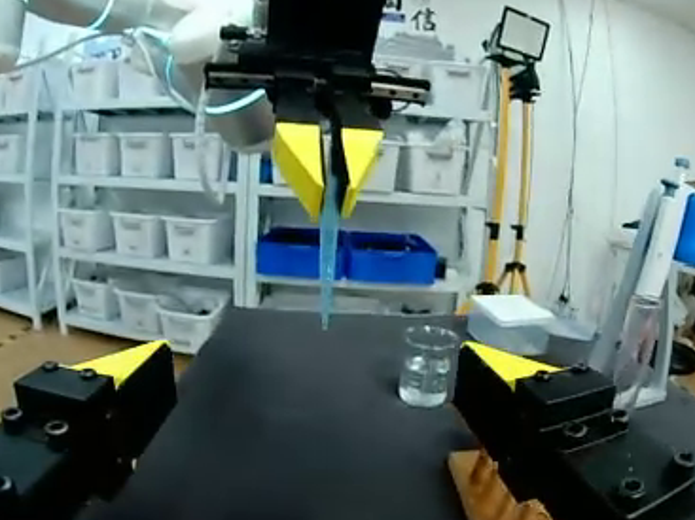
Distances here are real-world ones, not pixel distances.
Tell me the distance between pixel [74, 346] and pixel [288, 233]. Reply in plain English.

A straight line from pixel [74, 346] to pixel [288, 233] would be 1.44 meters long.

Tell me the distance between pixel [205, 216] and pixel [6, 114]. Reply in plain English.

A straight line from pixel [205, 216] to pixel [6, 114] would be 1.56 meters long.

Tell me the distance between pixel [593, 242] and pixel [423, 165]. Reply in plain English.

A straight line from pixel [593, 242] to pixel [423, 165] would be 1.62 meters long.

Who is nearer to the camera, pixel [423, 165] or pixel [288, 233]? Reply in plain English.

Between pixel [423, 165] and pixel [288, 233], the lens is nearest to pixel [423, 165].

